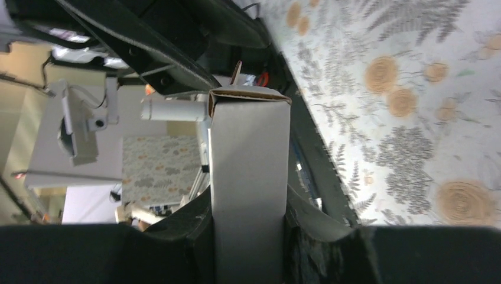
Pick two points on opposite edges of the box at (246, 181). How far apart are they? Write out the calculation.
Real size ≈ 2.6 cm
Opposite edges: (211, 180), (286, 184)
Size in the image = √((286 − 211)² + (184 − 180)²) = 75 px
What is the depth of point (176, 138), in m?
2.502
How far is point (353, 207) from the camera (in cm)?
31.0
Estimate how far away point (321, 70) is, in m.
0.364
